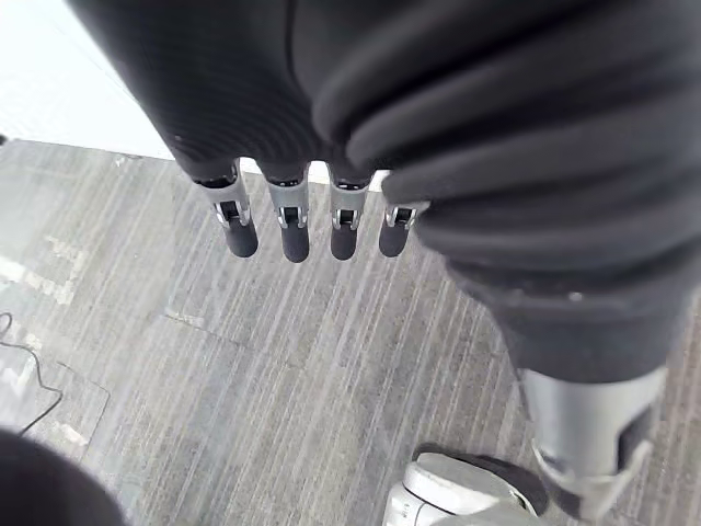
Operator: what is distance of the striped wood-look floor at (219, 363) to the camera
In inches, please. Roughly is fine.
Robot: 23 in
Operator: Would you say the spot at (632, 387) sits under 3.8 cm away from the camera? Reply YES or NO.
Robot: NO
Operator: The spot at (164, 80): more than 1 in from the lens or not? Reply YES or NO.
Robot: YES
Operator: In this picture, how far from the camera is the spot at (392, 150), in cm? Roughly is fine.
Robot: 7 cm
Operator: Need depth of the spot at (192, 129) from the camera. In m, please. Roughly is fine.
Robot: 0.08 m
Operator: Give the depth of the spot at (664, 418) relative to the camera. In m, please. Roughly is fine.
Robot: 0.40 m
